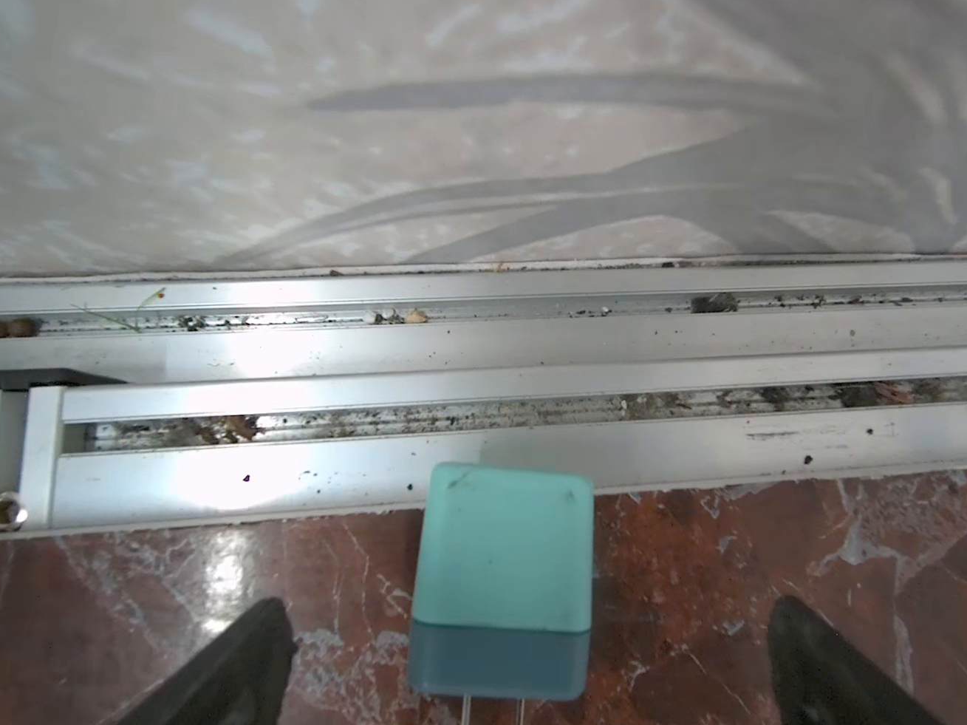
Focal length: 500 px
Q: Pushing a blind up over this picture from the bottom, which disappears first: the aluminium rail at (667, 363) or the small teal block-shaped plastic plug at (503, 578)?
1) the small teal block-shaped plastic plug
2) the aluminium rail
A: 1)
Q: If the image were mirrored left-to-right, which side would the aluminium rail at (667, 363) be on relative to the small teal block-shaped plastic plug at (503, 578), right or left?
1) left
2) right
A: 1)
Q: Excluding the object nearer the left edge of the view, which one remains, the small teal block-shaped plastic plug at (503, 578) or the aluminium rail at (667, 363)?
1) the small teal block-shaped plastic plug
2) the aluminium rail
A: 2)
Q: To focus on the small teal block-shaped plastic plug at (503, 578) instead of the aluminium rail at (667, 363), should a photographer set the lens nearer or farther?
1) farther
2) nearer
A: 2)
